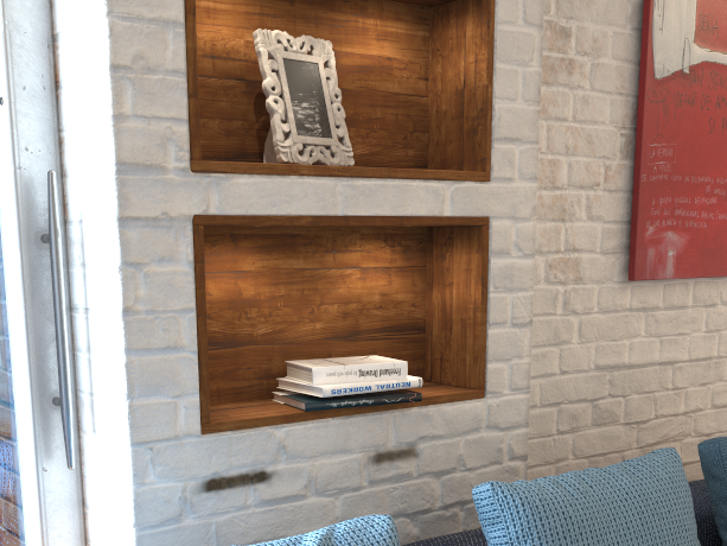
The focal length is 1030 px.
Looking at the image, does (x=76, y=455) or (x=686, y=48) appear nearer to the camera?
(x=76, y=455)

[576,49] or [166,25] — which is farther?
[576,49]

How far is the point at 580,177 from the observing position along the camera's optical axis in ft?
8.55

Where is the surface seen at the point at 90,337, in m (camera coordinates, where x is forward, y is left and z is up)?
(1.79, 0.47, -0.11)

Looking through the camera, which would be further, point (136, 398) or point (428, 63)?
point (428, 63)

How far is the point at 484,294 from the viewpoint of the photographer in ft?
7.17

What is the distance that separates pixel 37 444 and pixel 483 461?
0.93m

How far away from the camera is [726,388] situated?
303 cm

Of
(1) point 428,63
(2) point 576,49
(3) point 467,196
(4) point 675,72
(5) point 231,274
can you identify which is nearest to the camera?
(5) point 231,274

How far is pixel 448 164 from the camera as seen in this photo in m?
2.25

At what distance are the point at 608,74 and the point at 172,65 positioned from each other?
1278mm

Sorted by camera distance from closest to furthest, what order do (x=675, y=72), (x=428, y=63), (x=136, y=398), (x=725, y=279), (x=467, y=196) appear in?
(x=136, y=398), (x=467, y=196), (x=428, y=63), (x=675, y=72), (x=725, y=279)

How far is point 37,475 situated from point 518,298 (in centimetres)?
106

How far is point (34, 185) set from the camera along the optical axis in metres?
1.82

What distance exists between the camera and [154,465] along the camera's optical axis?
172 centimetres

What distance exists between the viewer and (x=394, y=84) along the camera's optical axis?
2.25 meters

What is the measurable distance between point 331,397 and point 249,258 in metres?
0.31

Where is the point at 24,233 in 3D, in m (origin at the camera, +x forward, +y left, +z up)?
(1.80, 0.58, 0.07)

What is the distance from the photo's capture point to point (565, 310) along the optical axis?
259 centimetres

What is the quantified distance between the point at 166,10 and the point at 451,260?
2.66 ft

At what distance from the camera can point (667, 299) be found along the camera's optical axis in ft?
9.30

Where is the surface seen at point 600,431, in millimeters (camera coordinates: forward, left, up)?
(2697, -619, -410)

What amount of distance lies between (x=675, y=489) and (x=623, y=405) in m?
0.78
